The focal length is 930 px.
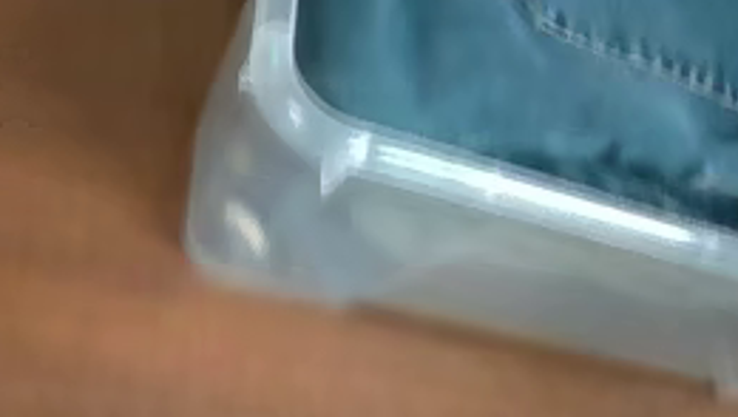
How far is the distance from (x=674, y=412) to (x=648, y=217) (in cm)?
18.5

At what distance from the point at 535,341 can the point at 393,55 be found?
16.9 centimetres

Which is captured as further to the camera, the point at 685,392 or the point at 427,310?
the point at 685,392

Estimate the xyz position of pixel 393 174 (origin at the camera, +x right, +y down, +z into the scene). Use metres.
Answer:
(0.006, -0.009, 0.274)

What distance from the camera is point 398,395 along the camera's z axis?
0.388 meters

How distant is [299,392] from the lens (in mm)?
368

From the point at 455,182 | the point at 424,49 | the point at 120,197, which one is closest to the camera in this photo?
the point at 455,182

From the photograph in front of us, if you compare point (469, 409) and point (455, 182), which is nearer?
point (455, 182)

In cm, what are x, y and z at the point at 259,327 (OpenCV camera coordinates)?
(-4.5, 4.9, 37.2)

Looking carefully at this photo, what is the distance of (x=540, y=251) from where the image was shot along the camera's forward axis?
0.328 meters

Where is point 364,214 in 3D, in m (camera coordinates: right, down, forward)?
(-0.002, 0.002, 0.308)

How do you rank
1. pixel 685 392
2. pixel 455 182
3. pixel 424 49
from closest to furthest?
1. pixel 455 182
2. pixel 424 49
3. pixel 685 392

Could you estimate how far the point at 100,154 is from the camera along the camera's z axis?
0.374m

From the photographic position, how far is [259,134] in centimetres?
29.3

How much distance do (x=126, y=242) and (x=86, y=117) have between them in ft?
0.191

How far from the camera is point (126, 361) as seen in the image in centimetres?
34.0

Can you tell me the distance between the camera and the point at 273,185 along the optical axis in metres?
0.308

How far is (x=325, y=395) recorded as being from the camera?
1.222 ft

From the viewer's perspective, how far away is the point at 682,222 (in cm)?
31.0

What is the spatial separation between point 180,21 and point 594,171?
201 millimetres

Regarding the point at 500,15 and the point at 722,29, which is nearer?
the point at 500,15

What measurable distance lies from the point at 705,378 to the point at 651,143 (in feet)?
0.569

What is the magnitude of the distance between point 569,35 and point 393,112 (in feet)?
0.321
